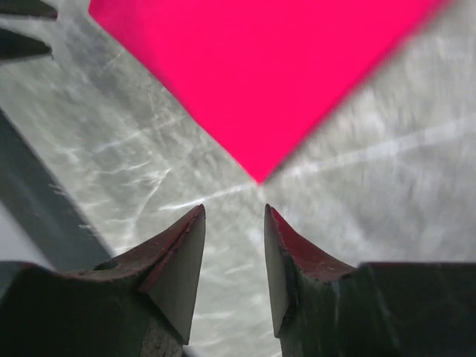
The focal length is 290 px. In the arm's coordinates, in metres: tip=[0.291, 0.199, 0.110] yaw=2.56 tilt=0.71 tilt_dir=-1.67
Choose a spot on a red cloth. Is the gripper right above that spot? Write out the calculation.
Red cloth: pixel (258, 70)
Going straight down, the gripper lands at: (284, 170)
Offset right in the picture ≈ -0.020 m
Offset up in the picture ≈ 0.078 m
Picture right, in the arm's axes = (cos(yaw), sin(yaw)) = (cos(2.56), sin(2.56)) = (-0.836, 0.549)
Picture up, in the arm's axes = (-sin(yaw), cos(yaw)) = (-0.549, -0.836)
Move = offset right × picture right + offset up × picture up = -0.020 × (-0.836, 0.549) + 0.078 × (-0.549, -0.836) = (-0.026, -0.076) m
New position = tip + move = (0.291, 0.199) + (-0.026, -0.076) = (0.265, 0.123) m
Length of the move = √((-0.026)² + (-0.076)²) = 0.080 m
Lined up (within 0.02 m)? 0.080 ≥ 0.02, so no
